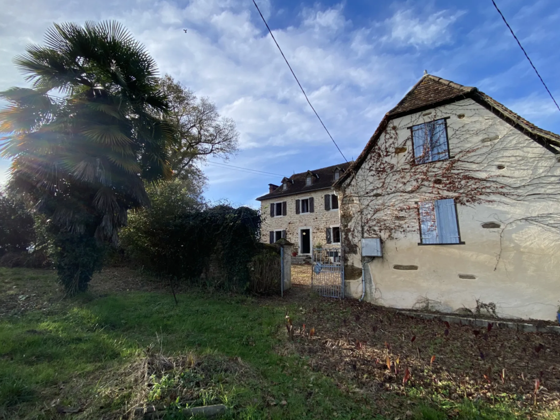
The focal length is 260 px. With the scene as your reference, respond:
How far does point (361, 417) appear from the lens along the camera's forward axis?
2.74 m

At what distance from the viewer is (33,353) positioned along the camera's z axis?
12.6ft

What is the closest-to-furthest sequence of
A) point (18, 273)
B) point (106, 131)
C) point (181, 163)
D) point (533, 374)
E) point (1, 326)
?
point (533, 374) → point (1, 326) → point (106, 131) → point (18, 273) → point (181, 163)

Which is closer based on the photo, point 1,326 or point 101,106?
point 1,326

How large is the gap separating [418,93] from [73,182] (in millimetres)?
10285

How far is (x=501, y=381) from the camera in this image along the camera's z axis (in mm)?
3449

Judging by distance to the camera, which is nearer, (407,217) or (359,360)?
(359,360)

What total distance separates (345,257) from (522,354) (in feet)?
14.2

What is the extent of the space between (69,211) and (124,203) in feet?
4.14

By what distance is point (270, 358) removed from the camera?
4.09 meters

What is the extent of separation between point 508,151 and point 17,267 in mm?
17943

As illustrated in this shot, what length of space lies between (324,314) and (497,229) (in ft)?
15.4

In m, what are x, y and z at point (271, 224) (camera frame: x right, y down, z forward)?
(-0.69, 1.32, 22.23)

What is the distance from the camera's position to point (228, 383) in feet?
10.2

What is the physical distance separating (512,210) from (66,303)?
36.6 feet

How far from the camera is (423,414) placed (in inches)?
109

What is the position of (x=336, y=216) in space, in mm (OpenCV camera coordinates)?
(4220, 527, 18675)

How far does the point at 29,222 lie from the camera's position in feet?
40.0

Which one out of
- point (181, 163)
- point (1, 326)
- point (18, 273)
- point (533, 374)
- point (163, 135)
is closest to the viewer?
point (533, 374)

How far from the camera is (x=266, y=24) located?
17.0 feet

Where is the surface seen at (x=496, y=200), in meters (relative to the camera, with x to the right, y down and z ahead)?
(5.32, -0.22, 6.13)

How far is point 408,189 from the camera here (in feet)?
23.8
